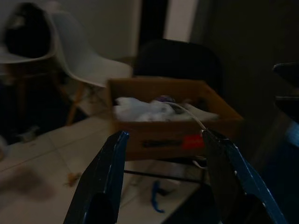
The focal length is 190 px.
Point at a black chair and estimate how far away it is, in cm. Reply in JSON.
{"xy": [175, 58], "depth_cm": 90.3}
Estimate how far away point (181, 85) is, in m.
0.828
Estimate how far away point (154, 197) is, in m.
0.889
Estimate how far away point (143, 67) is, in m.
0.908
